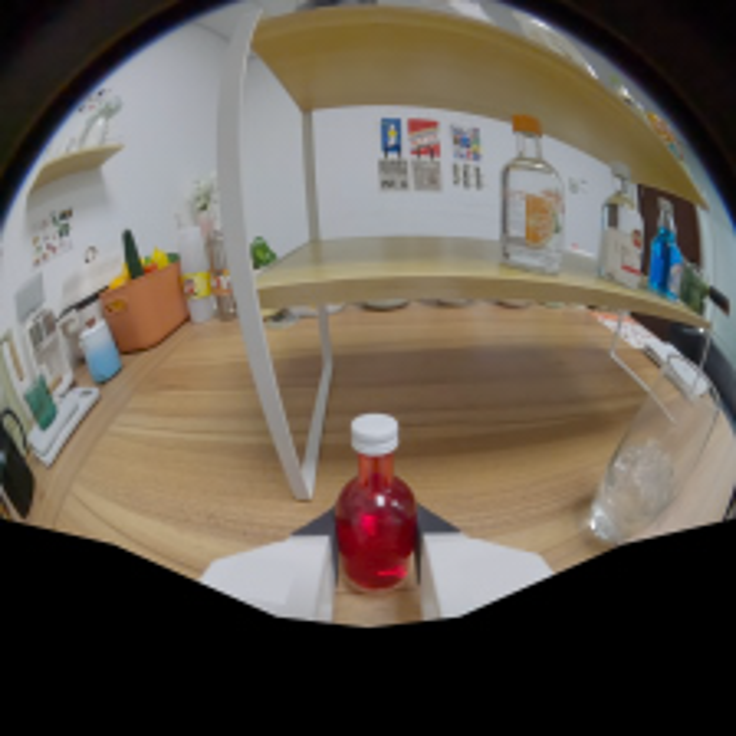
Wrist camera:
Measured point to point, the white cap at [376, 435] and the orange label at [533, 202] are 134 millimetres apart.
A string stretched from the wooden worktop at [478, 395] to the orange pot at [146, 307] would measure 584 millimetres.
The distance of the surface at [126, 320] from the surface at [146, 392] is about 218 millimetres.
